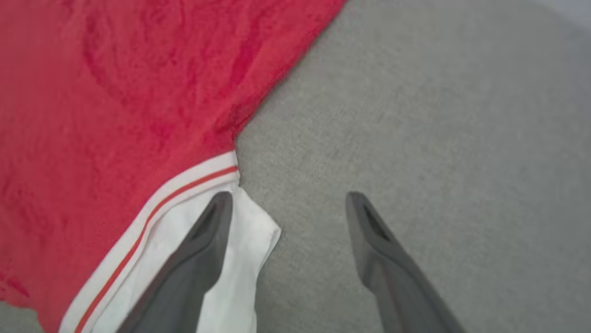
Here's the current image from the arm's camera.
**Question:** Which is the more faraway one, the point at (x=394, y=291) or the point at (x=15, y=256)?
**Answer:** point at (x=15, y=256)

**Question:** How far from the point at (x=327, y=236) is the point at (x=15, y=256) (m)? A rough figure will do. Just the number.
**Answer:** 0.21

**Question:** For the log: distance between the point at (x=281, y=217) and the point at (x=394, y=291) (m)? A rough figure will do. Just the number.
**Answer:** 0.13

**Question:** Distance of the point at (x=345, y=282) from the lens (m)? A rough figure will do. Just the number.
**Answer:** 0.19

